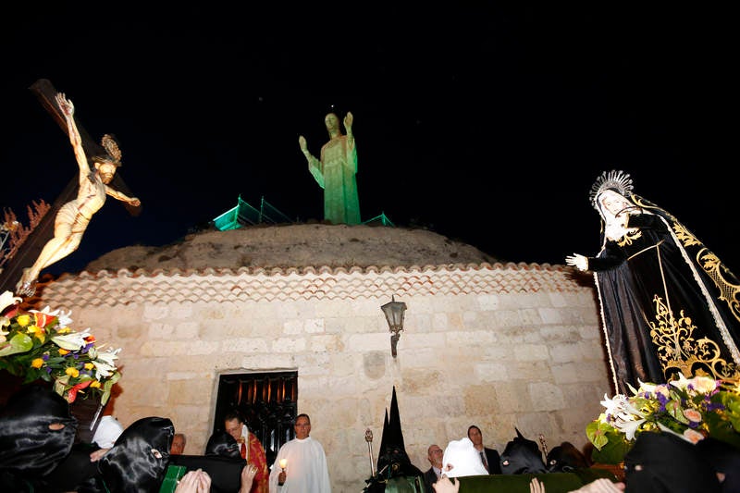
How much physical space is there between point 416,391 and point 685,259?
4299mm

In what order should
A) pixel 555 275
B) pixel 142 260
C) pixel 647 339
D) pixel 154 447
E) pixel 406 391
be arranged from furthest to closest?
pixel 142 260
pixel 555 275
pixel 406 391
pixel 647 339
pixel 154 447

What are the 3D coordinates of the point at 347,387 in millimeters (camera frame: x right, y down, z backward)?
(-402, 2497, -5965)

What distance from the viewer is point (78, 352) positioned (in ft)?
7.78

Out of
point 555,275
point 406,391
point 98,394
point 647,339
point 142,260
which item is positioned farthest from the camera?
point 142,260

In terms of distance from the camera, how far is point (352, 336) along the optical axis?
21.0ft

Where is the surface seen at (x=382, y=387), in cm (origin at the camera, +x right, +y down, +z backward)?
(22, 252, -601)

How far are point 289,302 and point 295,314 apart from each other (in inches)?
11.2

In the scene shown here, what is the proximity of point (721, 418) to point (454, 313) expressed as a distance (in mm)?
4718

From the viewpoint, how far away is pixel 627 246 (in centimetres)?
395

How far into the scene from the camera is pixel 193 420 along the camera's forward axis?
557 cm

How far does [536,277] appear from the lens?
7250mm

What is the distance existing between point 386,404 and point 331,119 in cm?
1511

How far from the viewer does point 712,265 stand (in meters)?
3.22

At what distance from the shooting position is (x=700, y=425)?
218 centimetres

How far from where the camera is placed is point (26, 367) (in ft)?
6.85

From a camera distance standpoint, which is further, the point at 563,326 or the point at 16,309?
the point at 563,326

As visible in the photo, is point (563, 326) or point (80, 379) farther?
point (563, 326)

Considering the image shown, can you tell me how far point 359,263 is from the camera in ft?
33.2

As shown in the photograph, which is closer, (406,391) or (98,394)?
(98,394)

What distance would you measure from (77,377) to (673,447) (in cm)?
356

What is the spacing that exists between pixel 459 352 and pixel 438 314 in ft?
2.62

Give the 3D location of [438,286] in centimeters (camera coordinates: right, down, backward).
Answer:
(143, 82, -695)
